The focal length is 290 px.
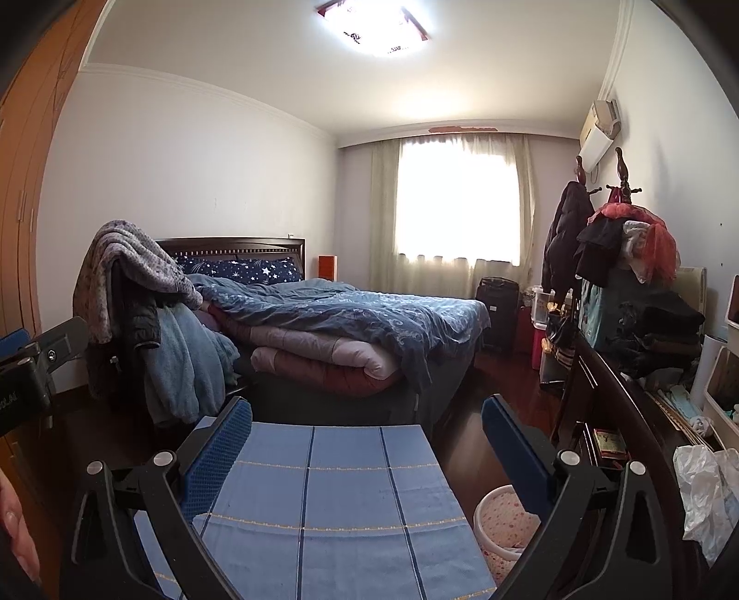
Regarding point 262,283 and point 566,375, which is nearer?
point 566,375

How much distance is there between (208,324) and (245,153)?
82.73 inches

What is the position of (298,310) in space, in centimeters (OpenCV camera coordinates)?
(-22.8, -2.2, 95.0)

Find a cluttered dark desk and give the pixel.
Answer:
(638, 406)

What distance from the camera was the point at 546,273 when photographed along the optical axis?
5.018 ft

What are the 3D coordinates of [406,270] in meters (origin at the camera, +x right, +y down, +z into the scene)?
(0.506, -0.577, 3.426)

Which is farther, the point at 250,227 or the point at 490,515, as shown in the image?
the point at 250,227

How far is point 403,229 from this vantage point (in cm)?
334.9

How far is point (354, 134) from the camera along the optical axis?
3344mm

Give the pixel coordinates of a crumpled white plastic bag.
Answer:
[702, 489]

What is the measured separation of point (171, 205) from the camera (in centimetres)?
178.3

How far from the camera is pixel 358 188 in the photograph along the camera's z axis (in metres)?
3.548

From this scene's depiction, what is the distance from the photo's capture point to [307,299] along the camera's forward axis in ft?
6.805

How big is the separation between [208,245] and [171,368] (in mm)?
1875

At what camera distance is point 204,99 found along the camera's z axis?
1.700 m

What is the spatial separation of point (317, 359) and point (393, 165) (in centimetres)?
320.8

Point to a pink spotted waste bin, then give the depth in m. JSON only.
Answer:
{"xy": [504, 522], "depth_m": 0.529}

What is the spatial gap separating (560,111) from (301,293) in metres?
3.166

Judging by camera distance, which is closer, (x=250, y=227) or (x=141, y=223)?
(x=141, y=223)

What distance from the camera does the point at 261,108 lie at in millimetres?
2298
